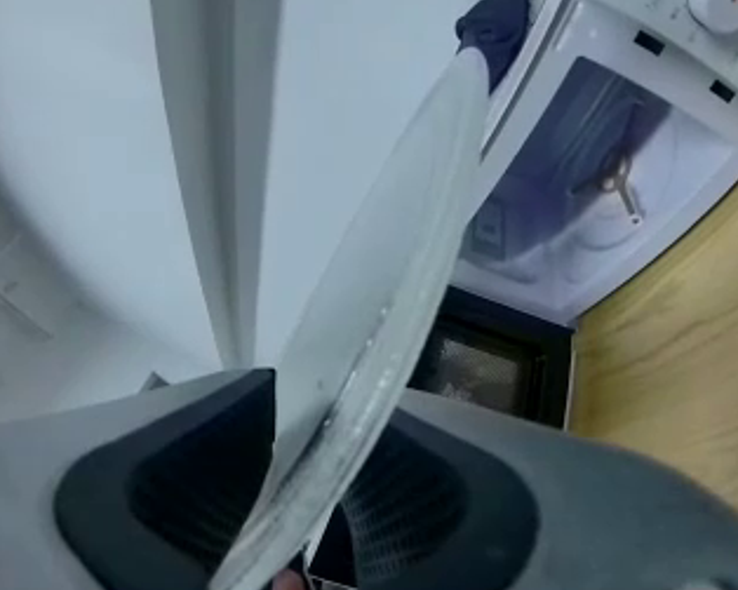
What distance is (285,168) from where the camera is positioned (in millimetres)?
789

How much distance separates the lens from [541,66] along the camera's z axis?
0.712ft

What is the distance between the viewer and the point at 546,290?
0.467 metres

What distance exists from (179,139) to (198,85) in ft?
0.398

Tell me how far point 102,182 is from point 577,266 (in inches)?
44.20

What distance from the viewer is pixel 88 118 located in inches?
23.28

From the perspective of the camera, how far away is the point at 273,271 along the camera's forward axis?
48.61 inches

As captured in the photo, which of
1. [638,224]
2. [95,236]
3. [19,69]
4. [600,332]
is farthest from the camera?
[95,236]

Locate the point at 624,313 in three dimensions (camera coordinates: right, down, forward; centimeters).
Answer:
(30.4, 3.4, 39.8)

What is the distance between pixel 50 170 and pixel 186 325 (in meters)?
1.015

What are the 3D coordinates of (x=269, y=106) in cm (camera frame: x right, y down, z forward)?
(-20.2, -38.5, 64.3)

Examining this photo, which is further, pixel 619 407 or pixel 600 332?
pixel 600 332

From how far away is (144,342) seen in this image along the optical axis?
111.54 inches

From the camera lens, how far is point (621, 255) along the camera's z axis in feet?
1.219

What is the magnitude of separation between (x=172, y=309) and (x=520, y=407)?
1579mm

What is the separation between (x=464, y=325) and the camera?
0.447 m

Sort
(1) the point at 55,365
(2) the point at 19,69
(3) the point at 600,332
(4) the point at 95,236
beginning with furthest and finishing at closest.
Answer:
(1) the point at 55,365
(4) the point at 95,236
(2) the point at 19,69
(3) the point at 600,332

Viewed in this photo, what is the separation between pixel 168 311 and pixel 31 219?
0.937m

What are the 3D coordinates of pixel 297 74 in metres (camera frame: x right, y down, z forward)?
(-0.126, -0.408, 0.566)

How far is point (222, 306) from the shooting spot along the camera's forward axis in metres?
1.527

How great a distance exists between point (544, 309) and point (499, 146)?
0.257 m

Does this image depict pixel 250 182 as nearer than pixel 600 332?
No

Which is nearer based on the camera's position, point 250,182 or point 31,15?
point 31,15
